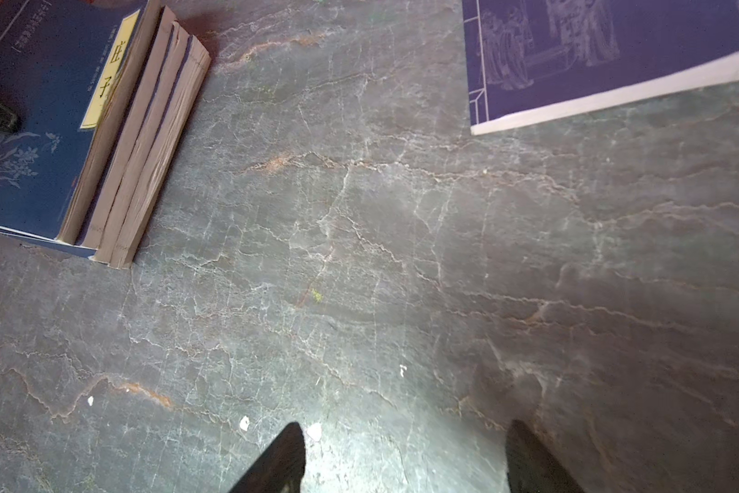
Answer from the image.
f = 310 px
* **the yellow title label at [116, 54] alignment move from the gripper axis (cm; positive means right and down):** -22, -12
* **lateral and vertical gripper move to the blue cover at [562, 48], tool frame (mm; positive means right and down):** +85, -113
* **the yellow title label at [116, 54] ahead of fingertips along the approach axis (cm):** 21
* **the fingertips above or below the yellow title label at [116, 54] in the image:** below
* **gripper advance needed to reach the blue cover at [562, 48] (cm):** 14
